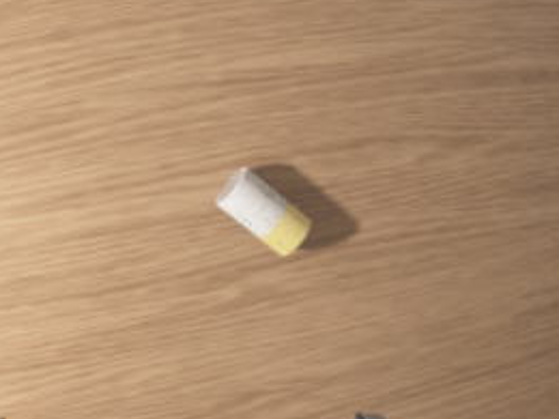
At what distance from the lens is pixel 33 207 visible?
17.05 inches

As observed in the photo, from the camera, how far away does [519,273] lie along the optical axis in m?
0.55

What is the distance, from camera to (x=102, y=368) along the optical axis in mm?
460

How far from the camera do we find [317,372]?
0.51 meters
